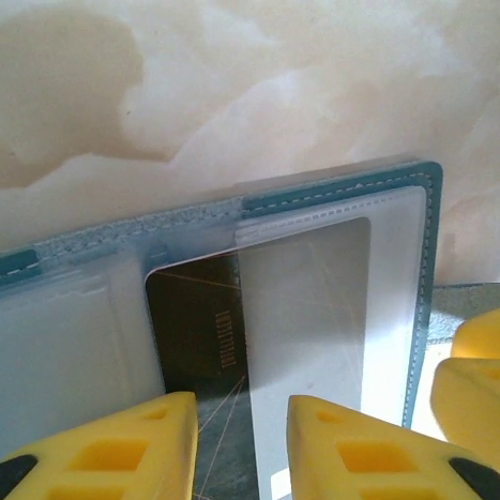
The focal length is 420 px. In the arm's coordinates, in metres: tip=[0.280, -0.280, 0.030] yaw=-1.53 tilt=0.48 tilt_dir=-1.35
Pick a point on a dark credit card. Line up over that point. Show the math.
Dark credit card: at (193, 321)
Spot straight below the gripper: (224, 389)
Error right in the image ≈ -0.007 m
Error up in the image ≈ 0.019 m
Image right, in the arm's axes = (cos(yaw), sin(yaw)) = (cos(-1.53), sin(-1.53)) = (0.041, -0.999)
Image up, in the arm's axes = (-sin(yaw), cos(yaw)) = (0.999, 0.041)
Move = error right × image right + error up × image up = -0.007 × (0.041, -0.999) + 0.019 × (0.999, 0.041) = (0.019, 0.008) m
New position = tip + move = (0.280, -0.280) + (0.019, 0.008) = (0.299, -0.272) m
Distance to move = √(0.019² + 0.008²) = 0.021 m
Already lined up (within 0.02 m)? 0.021 ≥ 0.02, so no
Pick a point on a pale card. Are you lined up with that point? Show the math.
Pale card: at (305, 311)
Spot straight below the gripper: (224, 389)
Error right in the image ≈ 0.023 m
Error up in the image ≈ 0.015 m
Image right, in the arm's axes = (cos(yaw), sin(yaw)) = (cos(-1.53), sin(-1.53)) = (0.041, -0.999)
Image up, in the arm's axes = (-sin(yaw), cos(yaw)) = (0.999, 0.041)
Move = error right × image right + error up × image up = 0.023 × (0.041, -0.999) + 0.015 × (0.999, 0.041) = (0.016, -0.022) m
New position = tip + move = (0.280, -0.280) + (0.016, -0.022) = (0.296, -0.302) m
Distance to move = √(0.016² + (-0.022)²) = 0.027 m
Lined up (within 0.02 m)? 0.027 ≥ 0.02, so no
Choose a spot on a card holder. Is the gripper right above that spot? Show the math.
Card holder: at (332, 193)
Spot straight below the gripper: (224, 389)
Error right in the image ≈ 0.030 m
Error up in the image ≈ 0.044 m
Image right, in the arm's axes = (cos(yaw), sin(yaw)) = (cos(-1.53), sin(-1.53)) = (0.041, -0.999)
Image up, in the arm's axes = (-sin(yaw), cos(yaw)) = (0.999, 0.041)
Move = error right × image right + error up × image up = 0.030 × (0.041, -0.999) + 0.044 × (0.999, 0.041) = (0.045, -0.028) m
New position = tip + move = (0.280, -0.280) + (0.045, -0.028) = (0.325, -0.308) m
Distance to move = √(0.045² + (-0.028)²) = 0.053 m
Lined up (within 0.02 m)? 0.053 ≥ 0.02, so no
